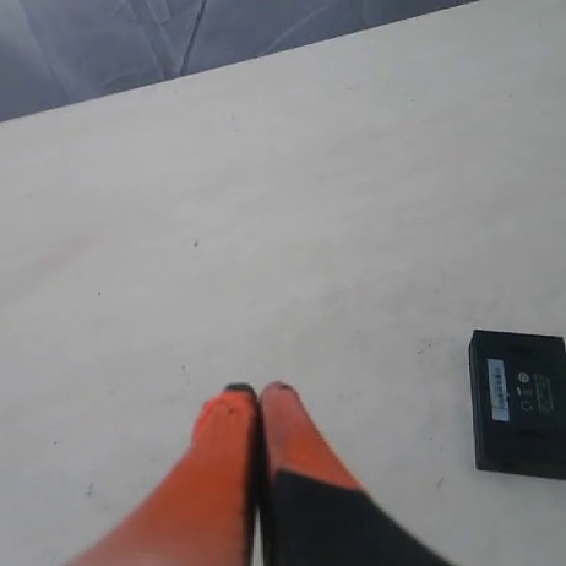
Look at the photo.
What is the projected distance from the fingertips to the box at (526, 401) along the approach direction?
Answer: Approximately 0.202 metres
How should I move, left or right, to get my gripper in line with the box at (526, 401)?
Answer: Right
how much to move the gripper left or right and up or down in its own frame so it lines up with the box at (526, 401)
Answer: 0.155 metres to the right, 0.125 metres down
